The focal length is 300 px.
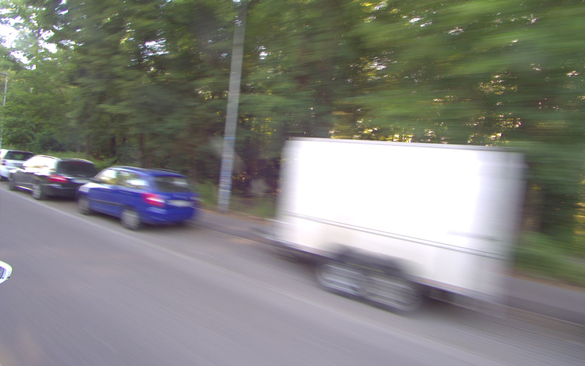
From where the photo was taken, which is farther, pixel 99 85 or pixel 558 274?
pixel 99 85

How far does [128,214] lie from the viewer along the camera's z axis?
295 inches

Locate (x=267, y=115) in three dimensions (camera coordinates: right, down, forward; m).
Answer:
(-0.83, -2.24, 9.29)

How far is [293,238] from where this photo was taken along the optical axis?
17.6 ft

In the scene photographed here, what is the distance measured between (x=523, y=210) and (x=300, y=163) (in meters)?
5.76

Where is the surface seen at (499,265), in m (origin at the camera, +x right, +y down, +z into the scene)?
(4.88, 1.69, 7.14)

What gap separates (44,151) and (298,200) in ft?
94.5

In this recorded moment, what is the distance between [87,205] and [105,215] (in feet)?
1.85

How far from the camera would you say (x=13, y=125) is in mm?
27392

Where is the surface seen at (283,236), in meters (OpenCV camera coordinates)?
(-0.20, 0.85, 5.86)

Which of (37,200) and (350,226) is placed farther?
(37,200)

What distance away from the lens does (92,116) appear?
15703mm

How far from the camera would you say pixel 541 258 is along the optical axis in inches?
273

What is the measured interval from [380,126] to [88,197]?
26.8 ft

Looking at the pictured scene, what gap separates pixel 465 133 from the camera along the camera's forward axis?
6.36 m

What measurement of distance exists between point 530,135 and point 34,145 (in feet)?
108

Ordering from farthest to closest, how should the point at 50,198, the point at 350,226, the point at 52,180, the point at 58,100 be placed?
the point at 58,100, the point at 50,198, the point at 52,180, the point at 350,226

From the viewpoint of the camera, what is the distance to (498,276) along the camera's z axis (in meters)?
6.63

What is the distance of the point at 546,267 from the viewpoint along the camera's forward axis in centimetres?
671

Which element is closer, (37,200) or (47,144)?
(37,200)

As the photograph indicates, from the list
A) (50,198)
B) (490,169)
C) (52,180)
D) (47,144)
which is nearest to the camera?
(490,169)

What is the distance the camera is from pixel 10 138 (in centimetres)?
2714

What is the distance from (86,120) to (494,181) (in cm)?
1797
